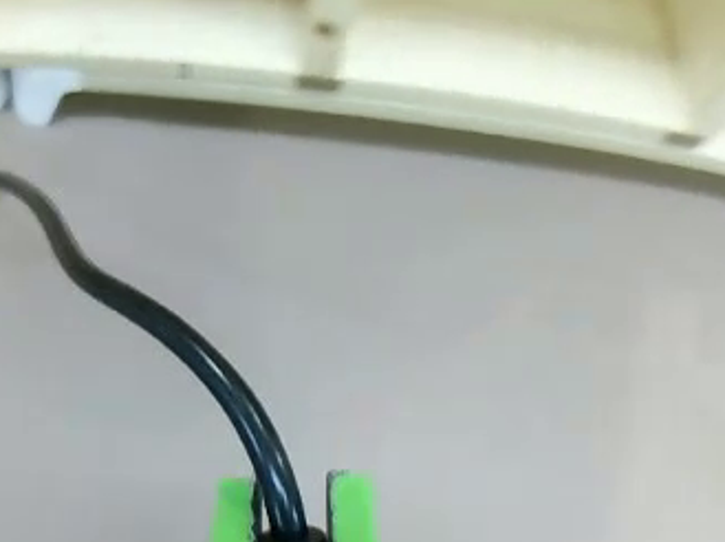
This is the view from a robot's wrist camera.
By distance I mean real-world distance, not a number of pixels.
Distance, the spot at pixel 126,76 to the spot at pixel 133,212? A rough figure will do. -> 74 mm
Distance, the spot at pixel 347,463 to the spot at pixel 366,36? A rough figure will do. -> 205 mm
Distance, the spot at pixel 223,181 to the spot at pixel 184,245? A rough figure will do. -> 41 mm
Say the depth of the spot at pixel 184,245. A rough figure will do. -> 400 mm
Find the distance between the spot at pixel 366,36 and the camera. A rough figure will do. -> 369 mm
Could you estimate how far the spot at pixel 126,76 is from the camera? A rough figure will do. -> 365 mm
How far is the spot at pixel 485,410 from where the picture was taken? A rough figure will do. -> 398 mm
